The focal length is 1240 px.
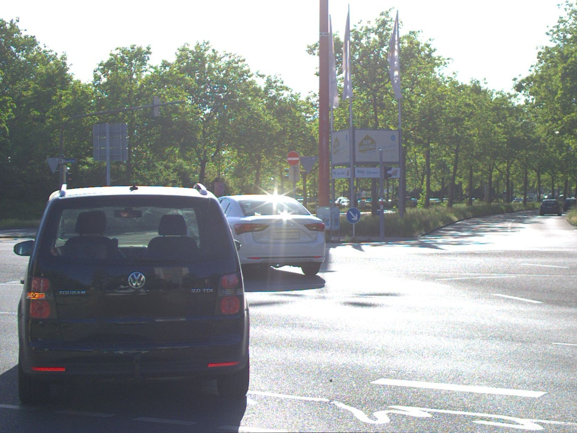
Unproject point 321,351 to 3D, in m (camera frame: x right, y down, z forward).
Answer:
(0.32, 1.32, 12.11)

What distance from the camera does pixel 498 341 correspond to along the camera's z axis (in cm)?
1283

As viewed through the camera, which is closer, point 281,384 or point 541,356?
point 281,384

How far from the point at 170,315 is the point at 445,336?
5524mm

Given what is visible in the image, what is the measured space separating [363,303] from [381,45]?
152 ft

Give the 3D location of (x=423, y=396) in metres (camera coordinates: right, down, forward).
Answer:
(1.05, 1.39, 9.59)

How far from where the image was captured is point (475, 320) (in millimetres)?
14956

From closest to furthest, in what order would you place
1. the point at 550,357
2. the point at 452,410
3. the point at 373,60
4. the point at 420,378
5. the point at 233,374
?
the point at 233,374
the point at 452,410
the point at 420,378
the point at 550,357
the point at 373,60

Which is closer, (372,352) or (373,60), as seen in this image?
(372,352)

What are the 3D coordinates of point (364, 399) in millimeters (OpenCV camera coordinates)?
(586, 1403, 9536)

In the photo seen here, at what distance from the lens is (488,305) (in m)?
16.9

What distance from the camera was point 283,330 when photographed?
14.0 metres

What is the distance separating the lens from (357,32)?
5461 cm

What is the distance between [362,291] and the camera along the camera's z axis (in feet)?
62.5

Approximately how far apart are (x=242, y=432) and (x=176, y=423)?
506 millimetres

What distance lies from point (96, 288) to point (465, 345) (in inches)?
209

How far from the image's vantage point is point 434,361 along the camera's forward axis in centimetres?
1139

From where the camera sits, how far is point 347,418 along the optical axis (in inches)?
344

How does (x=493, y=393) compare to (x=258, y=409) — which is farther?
(x=493, y=393)

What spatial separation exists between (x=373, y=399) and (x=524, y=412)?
3.98 ft

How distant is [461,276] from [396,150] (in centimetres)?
3422

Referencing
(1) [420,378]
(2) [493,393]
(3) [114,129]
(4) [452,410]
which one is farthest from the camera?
(3) [114,129]

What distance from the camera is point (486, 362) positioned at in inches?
451
